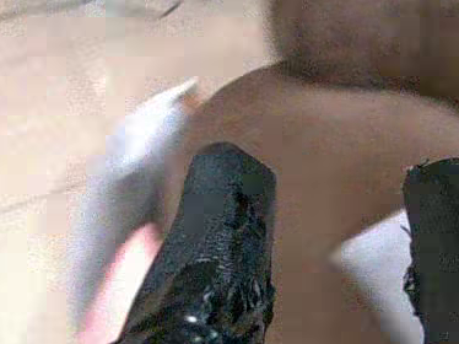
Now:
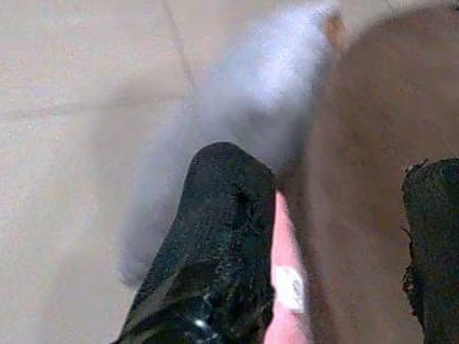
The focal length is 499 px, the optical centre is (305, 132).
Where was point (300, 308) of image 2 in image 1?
hidden
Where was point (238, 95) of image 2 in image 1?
[114, 165]
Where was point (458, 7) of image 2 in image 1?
[278, 66]
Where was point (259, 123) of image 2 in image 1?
[130, 181]
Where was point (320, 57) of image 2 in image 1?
[179, 124]
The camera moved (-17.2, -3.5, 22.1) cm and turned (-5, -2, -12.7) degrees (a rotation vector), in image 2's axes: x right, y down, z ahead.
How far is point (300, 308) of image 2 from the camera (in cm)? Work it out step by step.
Same point in image 1: hidden, so can't triangulate
Estimated depth ≈ 36.6 cm
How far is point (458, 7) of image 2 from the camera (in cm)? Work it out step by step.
Same point in image 1: (278, 66)
Lens distortion: small
Corrected for the turn = (278, 66) rotated by (5, 2, 12.7) degrees = (315, 19)
Disparity in x = 315 − 458 = -143 px
Pixels from centre = 315 − 305 = 10 px
Depth = (focal length × move right − pixels from centre × move ahead) / disparity = (499 × (-17.2) − 10 × 22.1) / (-143) = (-8582.8 − 221) / (-143) = -8803.8 / (-143) = 61.6 cm
